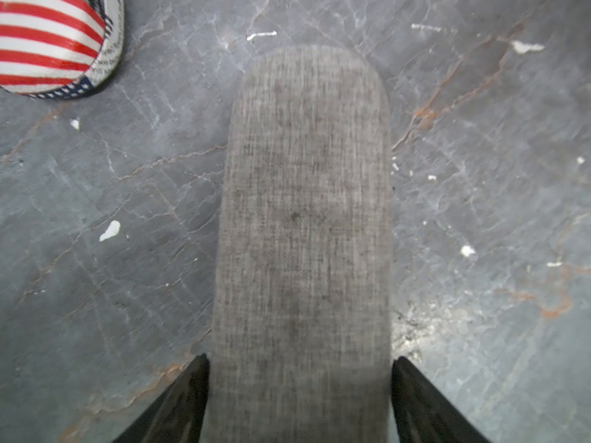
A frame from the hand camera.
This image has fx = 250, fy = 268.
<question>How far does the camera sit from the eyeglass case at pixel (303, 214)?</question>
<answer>About 8.5cm.</answer>
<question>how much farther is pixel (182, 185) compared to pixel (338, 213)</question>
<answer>About 3.5cm.</answer>
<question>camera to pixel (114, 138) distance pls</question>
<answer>About 12.4cm.</answer>
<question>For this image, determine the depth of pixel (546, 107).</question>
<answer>About 12.0cm.</answer>
